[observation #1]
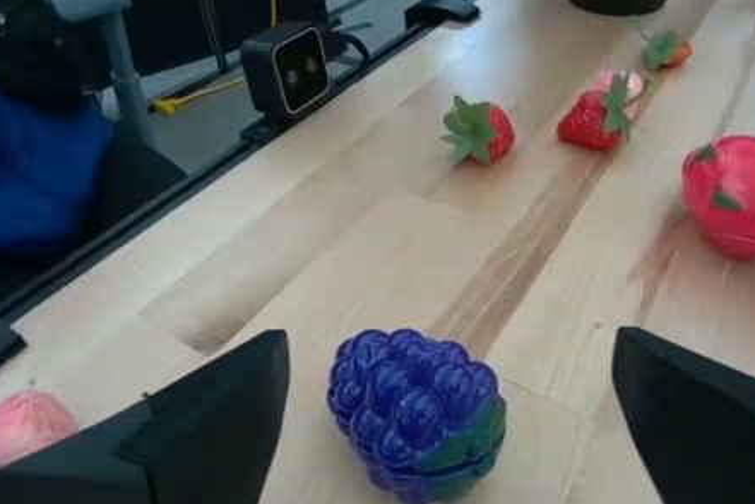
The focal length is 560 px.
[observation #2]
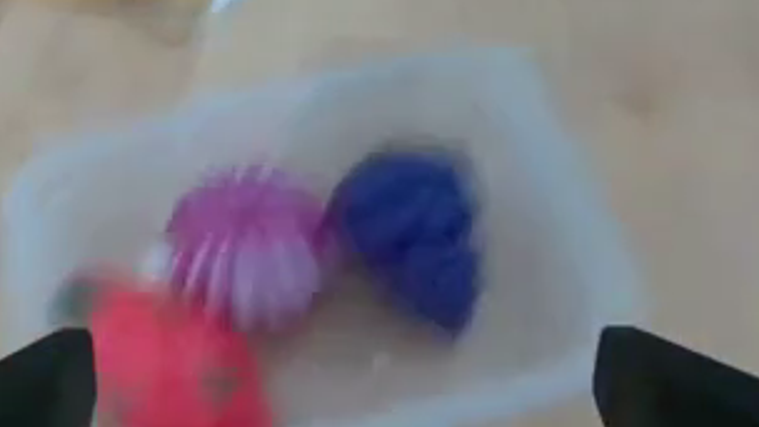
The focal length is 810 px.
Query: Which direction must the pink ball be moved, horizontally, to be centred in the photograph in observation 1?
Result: Right.
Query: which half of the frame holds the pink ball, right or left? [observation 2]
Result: Left.
